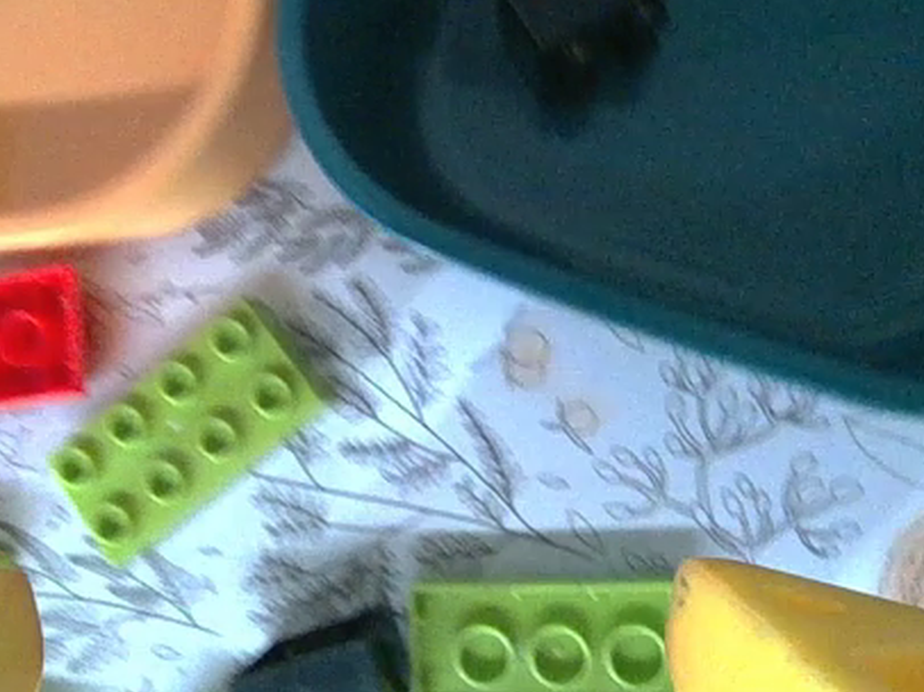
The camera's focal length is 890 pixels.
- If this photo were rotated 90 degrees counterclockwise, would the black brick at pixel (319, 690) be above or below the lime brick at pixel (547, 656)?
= below
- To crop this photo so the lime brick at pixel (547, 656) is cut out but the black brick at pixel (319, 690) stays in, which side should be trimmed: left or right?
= right
